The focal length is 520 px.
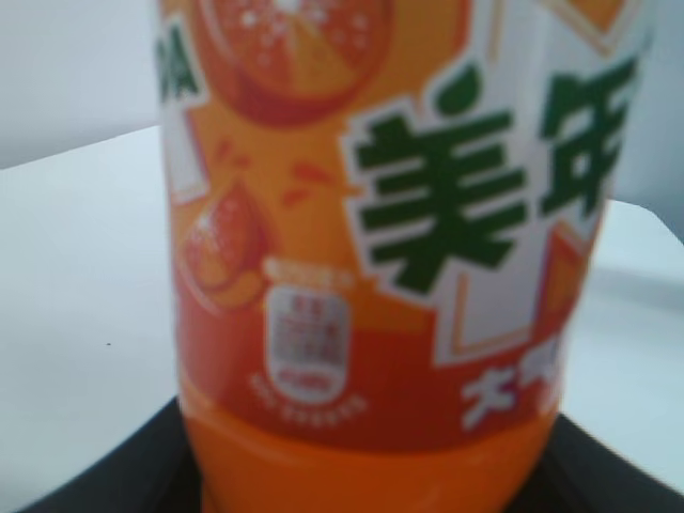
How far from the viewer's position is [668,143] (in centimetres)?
59.9

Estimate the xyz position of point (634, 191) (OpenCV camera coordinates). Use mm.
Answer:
(344, -56, 624)

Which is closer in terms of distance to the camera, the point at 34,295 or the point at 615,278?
the point at 34,295

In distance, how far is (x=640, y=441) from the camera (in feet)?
0.717

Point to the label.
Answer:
[385, 214]

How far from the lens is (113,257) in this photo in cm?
29.4

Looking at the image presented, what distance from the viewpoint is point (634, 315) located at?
1.040 ft

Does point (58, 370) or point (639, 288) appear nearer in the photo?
point (58, 370)

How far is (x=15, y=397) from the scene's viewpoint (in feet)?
0.627

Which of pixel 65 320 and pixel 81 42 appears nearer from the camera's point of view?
pixel 65 320

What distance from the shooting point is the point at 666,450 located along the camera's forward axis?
0.216 m

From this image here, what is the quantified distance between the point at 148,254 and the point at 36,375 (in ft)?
0.353

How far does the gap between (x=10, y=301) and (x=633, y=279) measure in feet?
1.216

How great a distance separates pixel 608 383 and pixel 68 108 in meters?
0.566

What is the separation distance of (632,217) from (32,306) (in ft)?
1.568

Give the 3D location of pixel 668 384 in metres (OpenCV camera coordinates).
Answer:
(0.159, 0.071, 0.258)

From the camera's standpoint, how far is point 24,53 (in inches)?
20.07

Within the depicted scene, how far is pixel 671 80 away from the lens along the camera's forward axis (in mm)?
562
